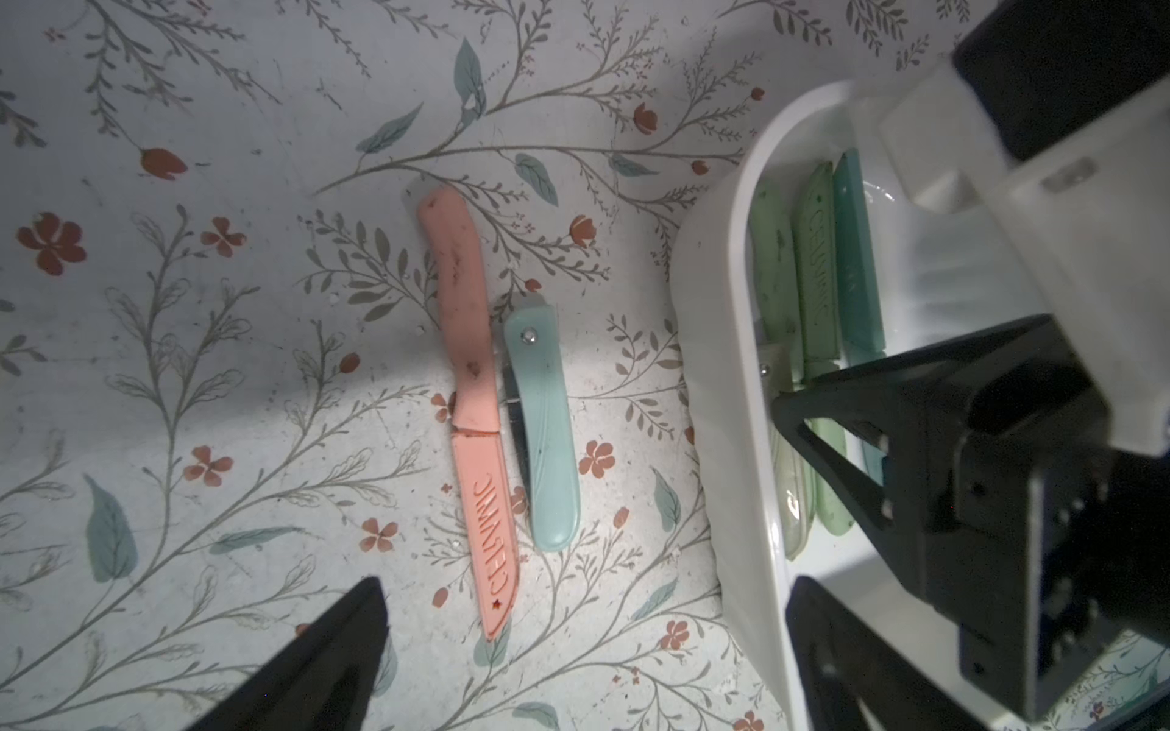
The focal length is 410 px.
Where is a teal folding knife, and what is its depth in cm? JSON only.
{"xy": [544, 429], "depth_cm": 16.6}
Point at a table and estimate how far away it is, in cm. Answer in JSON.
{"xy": [191, 318], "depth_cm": 14.0}
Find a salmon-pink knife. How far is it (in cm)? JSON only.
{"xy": [471, 354], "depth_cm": 15.6}
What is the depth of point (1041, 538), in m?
0.087
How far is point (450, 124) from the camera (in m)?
0.156
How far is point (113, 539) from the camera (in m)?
0.140
